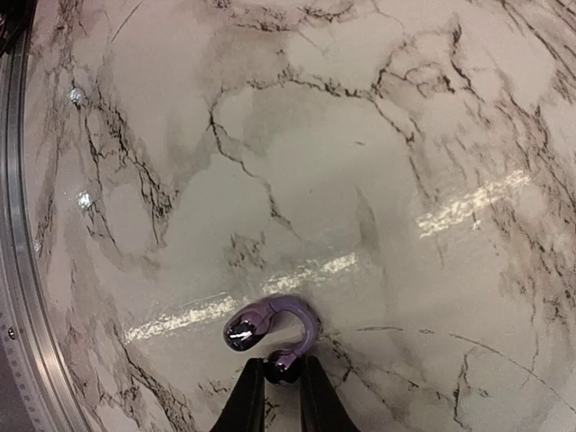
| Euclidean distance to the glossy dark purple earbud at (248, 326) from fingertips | 2 cm. |
